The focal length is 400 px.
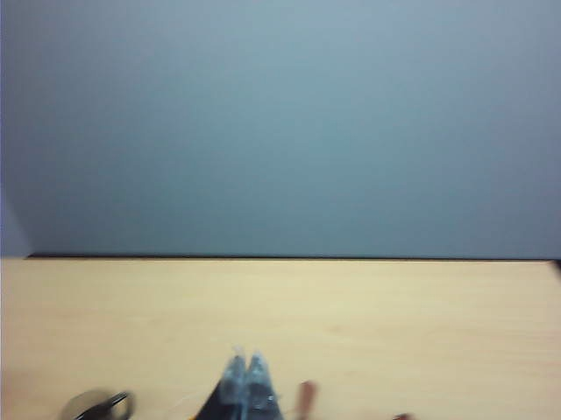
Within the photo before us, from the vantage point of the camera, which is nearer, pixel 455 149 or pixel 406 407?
pixel 406 407

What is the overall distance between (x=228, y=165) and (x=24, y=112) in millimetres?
406

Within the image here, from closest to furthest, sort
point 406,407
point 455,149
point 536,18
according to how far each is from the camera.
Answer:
1. point 406,407
2. point 536,18
3. point 455,149

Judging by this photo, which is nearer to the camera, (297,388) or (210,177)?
(297,388)

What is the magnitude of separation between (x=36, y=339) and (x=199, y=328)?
0.273 metres

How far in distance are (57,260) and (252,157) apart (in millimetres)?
505

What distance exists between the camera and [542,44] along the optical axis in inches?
26.30

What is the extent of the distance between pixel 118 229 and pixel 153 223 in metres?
0.086

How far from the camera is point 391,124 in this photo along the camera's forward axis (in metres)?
0.758

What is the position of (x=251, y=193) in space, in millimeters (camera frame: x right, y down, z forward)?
(-74, -32, 855)

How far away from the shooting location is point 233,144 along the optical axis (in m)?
0.787

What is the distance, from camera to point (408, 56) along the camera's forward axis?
0.684m

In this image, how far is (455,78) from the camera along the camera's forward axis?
70.2 cm

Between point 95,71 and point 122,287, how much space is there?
0.404 metres

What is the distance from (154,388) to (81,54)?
0.580 metres

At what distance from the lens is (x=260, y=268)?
2.503 feet

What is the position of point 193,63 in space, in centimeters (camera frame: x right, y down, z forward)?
(-16.3, -25.8, 70.8)

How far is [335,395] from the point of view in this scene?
1.591 feet

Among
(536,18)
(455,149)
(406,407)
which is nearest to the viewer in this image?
(406,407)

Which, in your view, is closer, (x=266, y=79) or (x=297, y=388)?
(x=297, y=388)

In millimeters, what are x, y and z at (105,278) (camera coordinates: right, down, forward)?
(-360, 140, 801)

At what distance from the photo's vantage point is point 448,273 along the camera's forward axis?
26.53 inches

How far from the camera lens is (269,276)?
734mm
